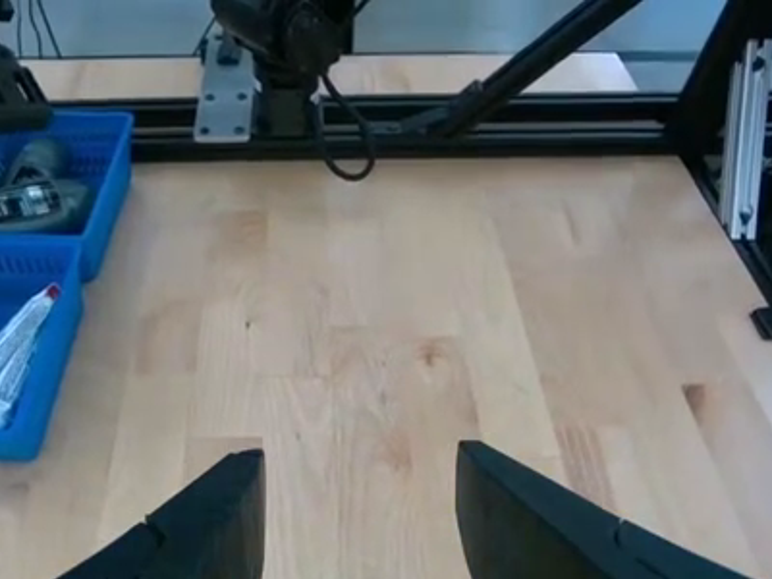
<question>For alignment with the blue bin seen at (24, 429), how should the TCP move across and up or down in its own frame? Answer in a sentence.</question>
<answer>To center the blue bin seen at (24, 429) on the tool axis, the gripper moves 16.8 centimetres left and 10.7 centimetres down.</answer>
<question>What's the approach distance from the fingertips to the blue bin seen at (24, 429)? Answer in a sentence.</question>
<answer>In the pointing direction, the distance still to close between the jaws and the blue bin seen at (24, 429) is 22.3 centimetres.</answer>
